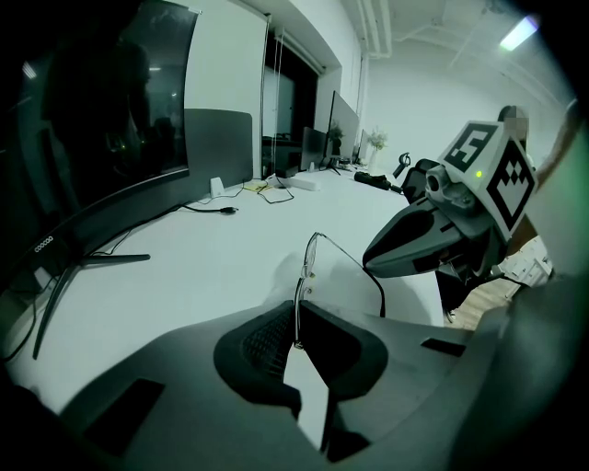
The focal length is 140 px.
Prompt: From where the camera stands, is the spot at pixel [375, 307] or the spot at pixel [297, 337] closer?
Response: the spot at pixel [297, 337]

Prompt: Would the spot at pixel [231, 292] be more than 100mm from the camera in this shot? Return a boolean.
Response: true

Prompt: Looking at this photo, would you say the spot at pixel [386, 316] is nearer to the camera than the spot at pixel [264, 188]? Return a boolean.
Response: true

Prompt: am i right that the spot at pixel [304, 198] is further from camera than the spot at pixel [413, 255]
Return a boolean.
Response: true

